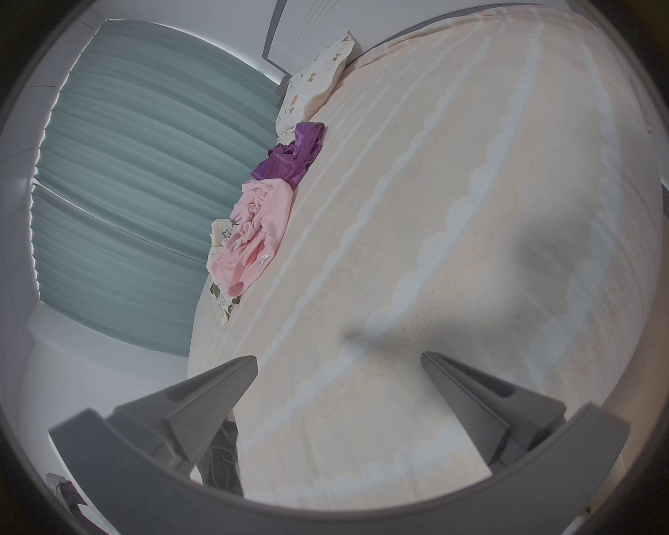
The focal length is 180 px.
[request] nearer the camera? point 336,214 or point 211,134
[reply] point 336,214
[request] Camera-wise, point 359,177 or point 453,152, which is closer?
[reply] point 453,152
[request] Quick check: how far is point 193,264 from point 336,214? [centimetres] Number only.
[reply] 192.0
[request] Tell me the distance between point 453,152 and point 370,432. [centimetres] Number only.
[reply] 19.7
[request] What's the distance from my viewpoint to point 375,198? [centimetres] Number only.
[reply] 15.4
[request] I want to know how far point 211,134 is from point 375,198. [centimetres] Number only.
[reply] 167.2
